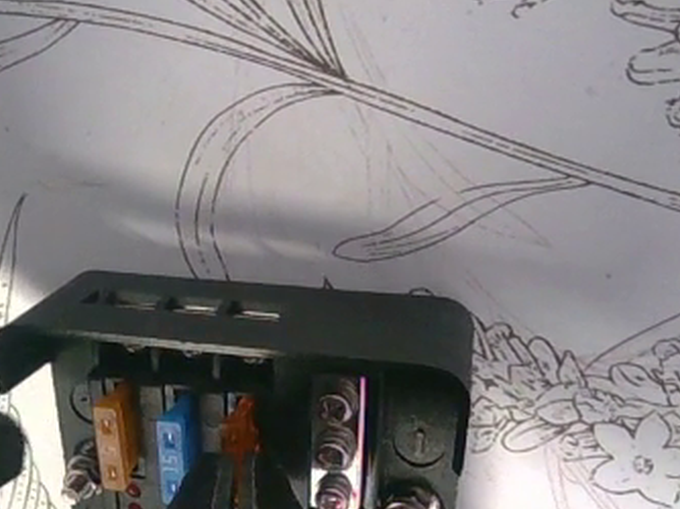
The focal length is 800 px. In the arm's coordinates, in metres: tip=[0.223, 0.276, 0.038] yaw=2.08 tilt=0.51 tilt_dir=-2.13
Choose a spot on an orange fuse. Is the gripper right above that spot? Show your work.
Orange fuse: at (119, 410)
Going straight down, the gripper lands at: (258, 395)
Error right in the image ≈ -0.020 m
Error up in the image ≈ 0.009 m
Image right, in the arm's axes = (cos(yaw), sin(yaw)) = (cos(2.08), sin(2.08)) = (-0.487, 0.873)
Image up, in the arm's axes = (-sin(yaw), cos(yaw)) = (-0.873, -0.487)
Move = error right × image right + error up × image up = -0.020 × (-0.487, 0.873) + 0.009 × (-0.873, -0.487) = (0.002, -0.022) m
Goal = tip + move = (0.223, 0.276) + (0.002, -0.022) = (0.225, 0.254) m
Length of the move = √(0.002² + (-0.022)²) = 0.022 m
Lined up (within 0.02 m)? 0.022 ≥ 0.02, so no
